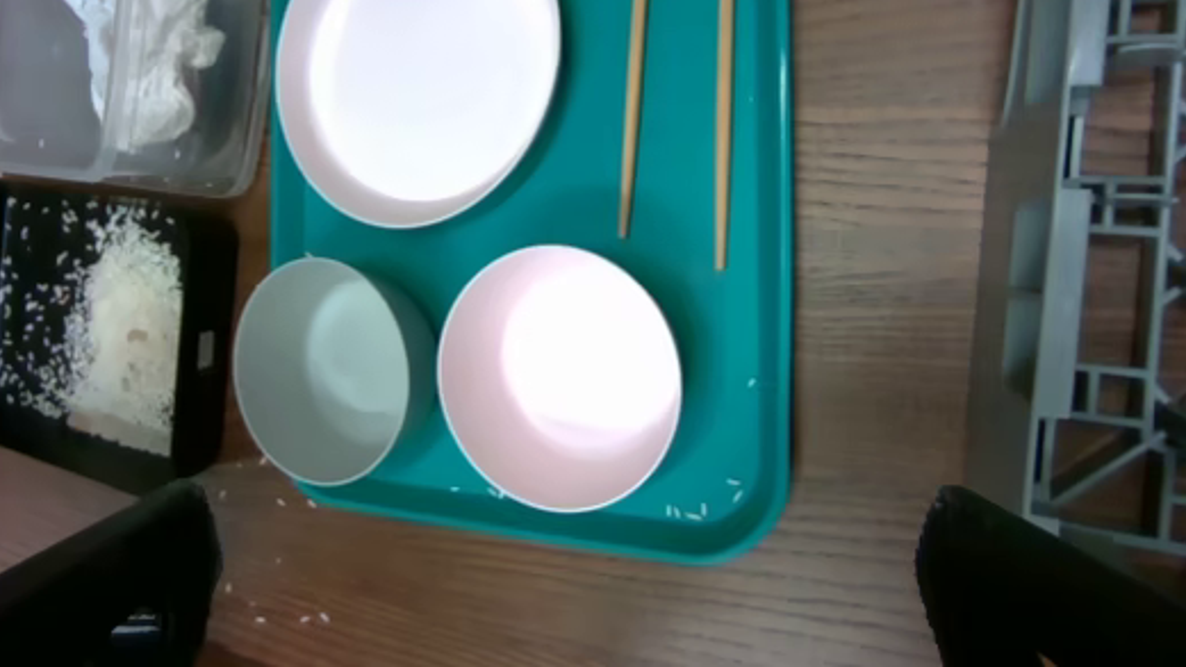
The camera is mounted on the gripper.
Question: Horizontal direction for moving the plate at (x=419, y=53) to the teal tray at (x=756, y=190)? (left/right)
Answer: right

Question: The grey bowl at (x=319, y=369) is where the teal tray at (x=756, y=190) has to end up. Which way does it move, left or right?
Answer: left

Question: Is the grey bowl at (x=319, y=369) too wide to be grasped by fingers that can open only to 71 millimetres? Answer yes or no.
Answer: yes

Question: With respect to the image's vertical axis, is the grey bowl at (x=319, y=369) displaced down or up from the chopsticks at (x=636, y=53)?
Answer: down

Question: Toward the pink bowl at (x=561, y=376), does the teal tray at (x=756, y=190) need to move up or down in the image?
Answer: down

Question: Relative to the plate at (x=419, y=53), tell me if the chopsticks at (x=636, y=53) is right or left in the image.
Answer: right

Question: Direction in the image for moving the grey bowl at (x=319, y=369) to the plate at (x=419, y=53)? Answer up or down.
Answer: up

